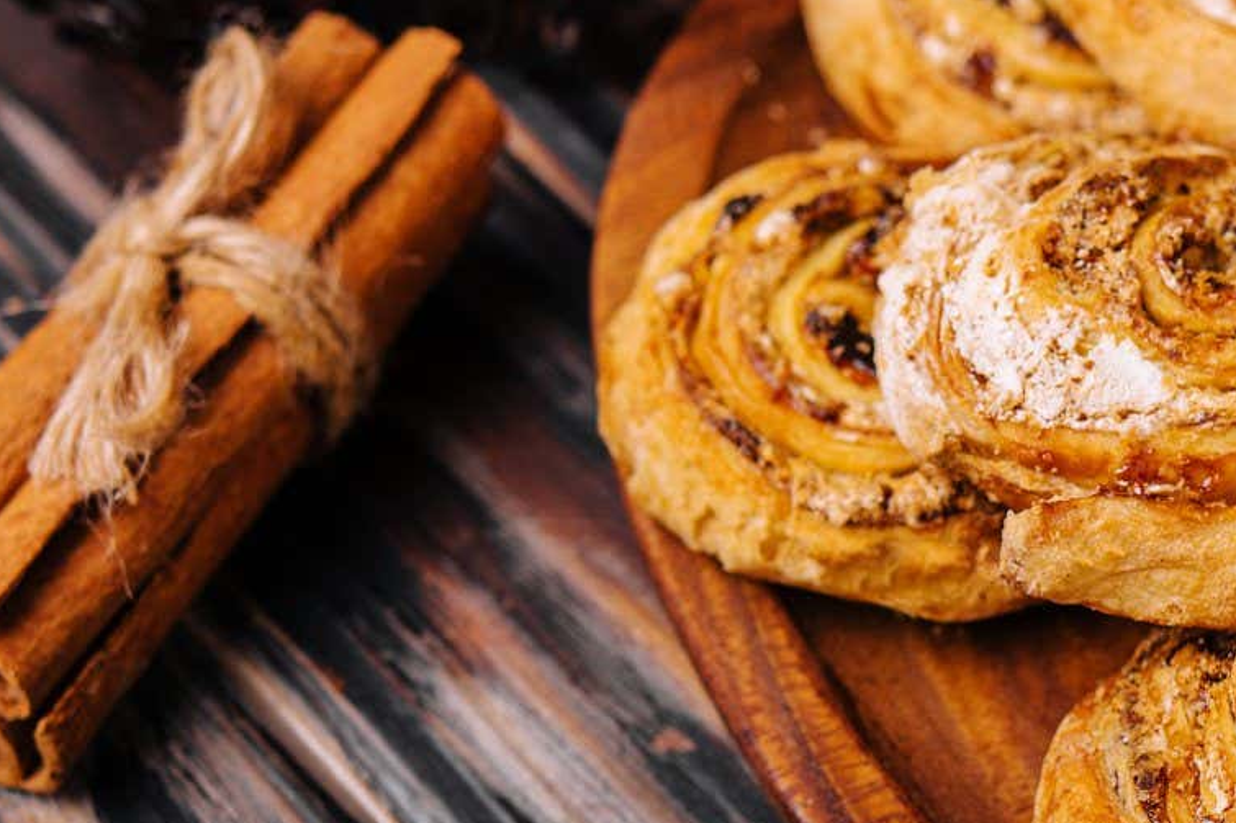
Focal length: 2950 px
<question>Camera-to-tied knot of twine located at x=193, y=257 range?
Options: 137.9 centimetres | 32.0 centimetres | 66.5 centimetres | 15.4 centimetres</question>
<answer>32.0 centimetres</answer>
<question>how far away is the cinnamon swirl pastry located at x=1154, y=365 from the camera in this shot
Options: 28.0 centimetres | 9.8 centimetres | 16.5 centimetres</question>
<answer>28.0 centimetres</answer>
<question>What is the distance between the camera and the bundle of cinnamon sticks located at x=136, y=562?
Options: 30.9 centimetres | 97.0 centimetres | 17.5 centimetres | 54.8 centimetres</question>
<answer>30.9 centimetres</answer>
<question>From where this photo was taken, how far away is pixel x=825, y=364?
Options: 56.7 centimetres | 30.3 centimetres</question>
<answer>30.3 centimetres</answer>
